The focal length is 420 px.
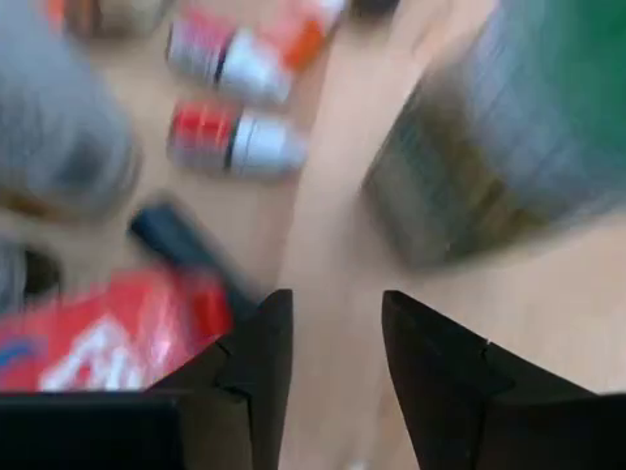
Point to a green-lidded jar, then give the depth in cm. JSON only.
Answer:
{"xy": [534, 119], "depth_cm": 5.9}

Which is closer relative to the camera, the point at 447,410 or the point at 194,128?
the point at 447,410

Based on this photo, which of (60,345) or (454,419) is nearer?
(454,419)

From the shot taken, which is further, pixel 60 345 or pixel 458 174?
pixel 60 345

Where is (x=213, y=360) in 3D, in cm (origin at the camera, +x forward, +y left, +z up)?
(6.8, 1.6, -2.0)

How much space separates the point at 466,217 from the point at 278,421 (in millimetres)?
56

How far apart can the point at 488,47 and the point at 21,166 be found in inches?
4.15

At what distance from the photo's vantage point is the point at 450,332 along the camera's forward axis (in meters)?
0.08

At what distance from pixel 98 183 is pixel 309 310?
3.32 inches

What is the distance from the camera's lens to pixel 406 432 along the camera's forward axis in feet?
0.49

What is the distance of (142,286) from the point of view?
0.12 metres

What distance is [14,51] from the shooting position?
85 mm

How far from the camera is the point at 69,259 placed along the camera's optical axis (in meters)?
0.15

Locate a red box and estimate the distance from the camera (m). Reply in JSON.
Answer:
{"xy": [78, 345], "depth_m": 0.107}

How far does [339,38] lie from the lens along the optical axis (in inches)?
6.93

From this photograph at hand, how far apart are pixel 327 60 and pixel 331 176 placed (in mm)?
50

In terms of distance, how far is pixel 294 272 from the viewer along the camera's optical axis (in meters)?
0.16

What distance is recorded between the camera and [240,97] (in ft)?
0.53

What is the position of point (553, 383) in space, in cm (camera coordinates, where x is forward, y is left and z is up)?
(6.1, -3.5, -2.1)
